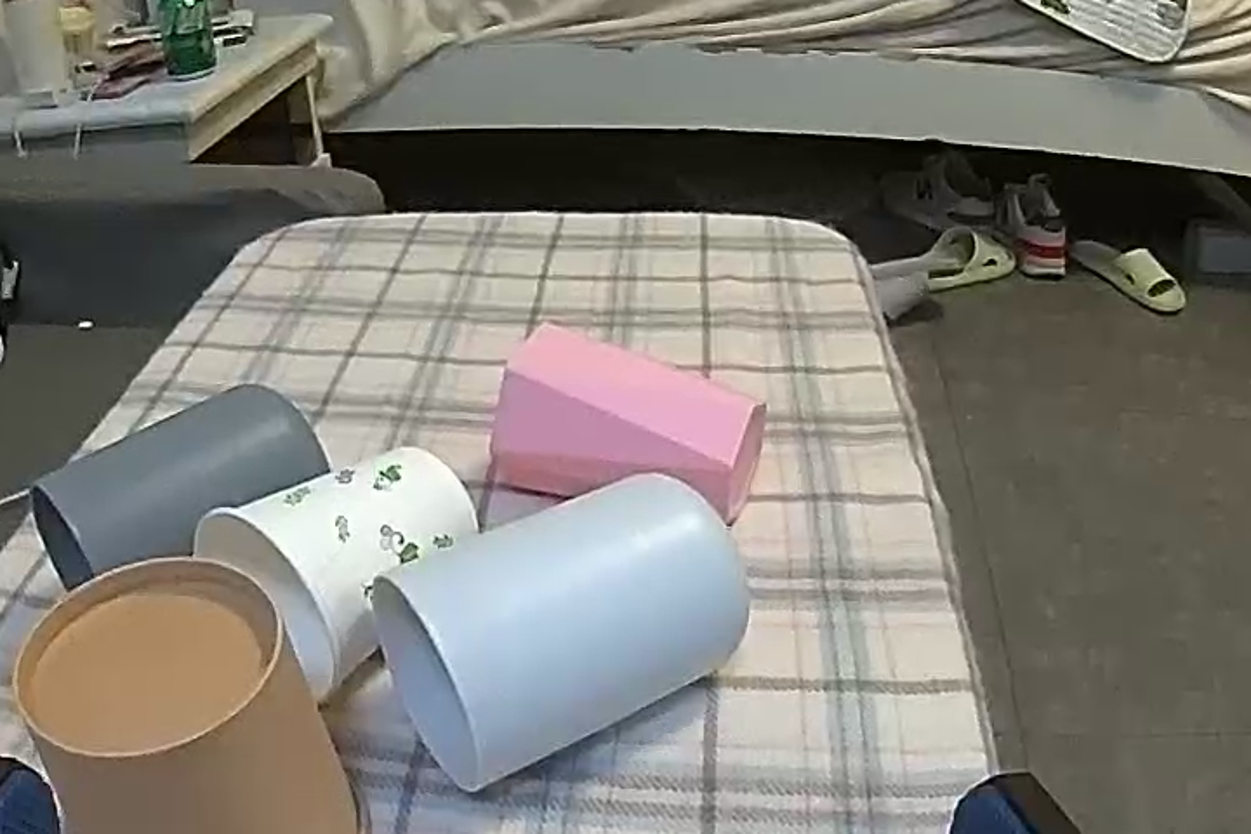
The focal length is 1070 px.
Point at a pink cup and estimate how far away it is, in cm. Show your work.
Pixel: (622, 426)
Opposite edges: (496, 403), (760, 450)
Size in pixels = sqrt((760 - 496)^2 + (450 - 403)^2) = 268 px
Actual size ≈ 10.3 cm
Depth = focal length * actual size / size in pixels = 1070 * 10.3 / 268 = 41.1 cm
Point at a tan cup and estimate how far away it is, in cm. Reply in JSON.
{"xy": [197, 774], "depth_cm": 24.0}
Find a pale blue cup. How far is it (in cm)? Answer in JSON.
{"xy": [562, 626], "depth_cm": 30.1}
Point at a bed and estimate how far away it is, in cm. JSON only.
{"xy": [770, 9], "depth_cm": 150.2}
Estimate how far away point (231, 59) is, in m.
1.338
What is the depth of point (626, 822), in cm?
30.8
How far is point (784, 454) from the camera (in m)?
0.456
